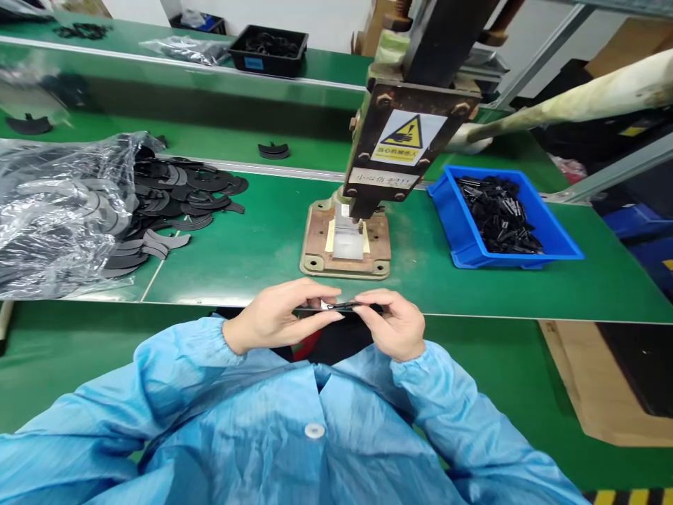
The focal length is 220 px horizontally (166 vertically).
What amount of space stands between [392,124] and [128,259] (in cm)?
47.0

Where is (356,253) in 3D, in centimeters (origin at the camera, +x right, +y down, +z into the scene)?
(3.3, 0.2, 37.9)

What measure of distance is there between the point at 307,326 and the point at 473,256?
39.2 cm

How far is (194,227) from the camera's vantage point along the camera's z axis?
43.3cm

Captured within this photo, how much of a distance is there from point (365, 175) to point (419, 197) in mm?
391

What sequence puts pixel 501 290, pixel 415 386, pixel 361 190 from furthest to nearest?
pixel 501 290, pixel 415 386, pixel 361 190

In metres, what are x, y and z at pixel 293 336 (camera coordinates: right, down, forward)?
(-0.050, 0.129, 0.260)

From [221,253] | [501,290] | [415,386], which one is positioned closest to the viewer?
[415,386]

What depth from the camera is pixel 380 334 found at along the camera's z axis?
0.970 ft

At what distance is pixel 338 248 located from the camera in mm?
381

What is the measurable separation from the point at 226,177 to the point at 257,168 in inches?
3.25

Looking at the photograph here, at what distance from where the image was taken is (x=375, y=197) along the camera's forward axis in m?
0.281

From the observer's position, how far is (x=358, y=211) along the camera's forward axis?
0.321 meters

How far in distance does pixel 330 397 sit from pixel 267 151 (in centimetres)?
69.1

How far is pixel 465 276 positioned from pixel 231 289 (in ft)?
1.516

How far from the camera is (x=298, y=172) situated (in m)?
0.550

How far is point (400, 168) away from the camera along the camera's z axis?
8.87 inches

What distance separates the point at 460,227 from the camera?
1.565 feet

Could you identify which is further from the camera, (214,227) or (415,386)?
(214,227)

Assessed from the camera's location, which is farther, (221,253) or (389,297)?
(221,253)

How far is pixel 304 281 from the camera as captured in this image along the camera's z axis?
272mm

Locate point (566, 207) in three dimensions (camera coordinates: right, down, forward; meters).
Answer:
(0.736, -0.192, 0.738)

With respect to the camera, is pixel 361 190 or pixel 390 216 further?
pixel 390 216
